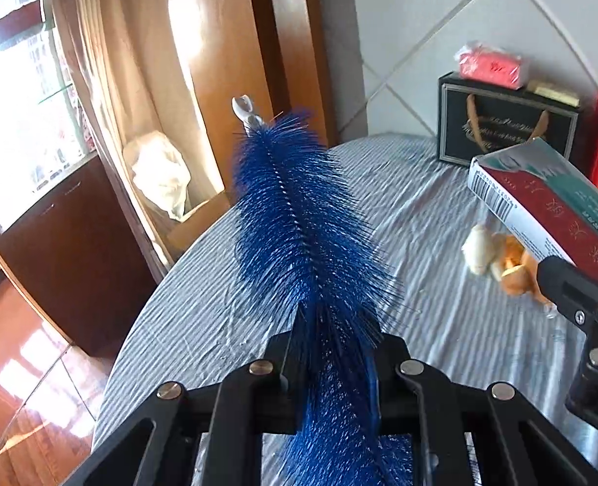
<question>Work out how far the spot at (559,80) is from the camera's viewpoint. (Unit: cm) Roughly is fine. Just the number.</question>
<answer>36</answer>
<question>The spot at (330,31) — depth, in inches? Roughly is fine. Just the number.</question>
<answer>22</answer>
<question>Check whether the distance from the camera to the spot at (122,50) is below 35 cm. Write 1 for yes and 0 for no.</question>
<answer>0</answer>
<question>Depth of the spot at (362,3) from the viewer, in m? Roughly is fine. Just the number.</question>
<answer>0.49</answer>
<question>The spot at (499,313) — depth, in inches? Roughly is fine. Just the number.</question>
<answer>11</answer>
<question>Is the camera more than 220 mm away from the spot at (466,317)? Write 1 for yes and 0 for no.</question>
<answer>1</answer>
